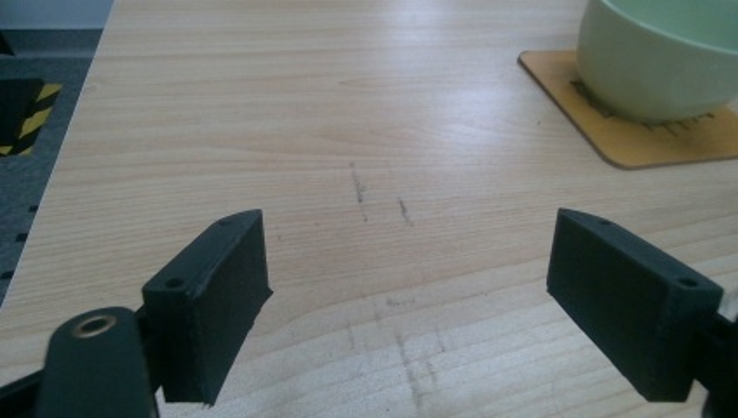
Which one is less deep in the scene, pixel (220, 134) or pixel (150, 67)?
pixel (220, 134)
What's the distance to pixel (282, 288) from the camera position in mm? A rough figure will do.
160 millimeters
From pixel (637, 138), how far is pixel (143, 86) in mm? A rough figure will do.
326 millimeters
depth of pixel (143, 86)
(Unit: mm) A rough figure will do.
240 millimeters
